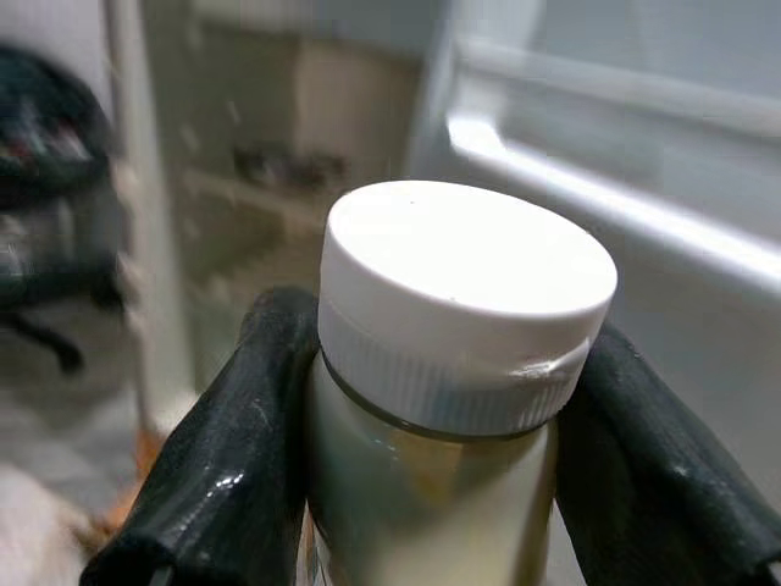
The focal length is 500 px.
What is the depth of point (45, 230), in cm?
93.7
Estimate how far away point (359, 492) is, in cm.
6.6
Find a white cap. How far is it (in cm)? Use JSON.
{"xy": [465, 296], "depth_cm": 5.5}
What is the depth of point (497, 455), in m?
0.062
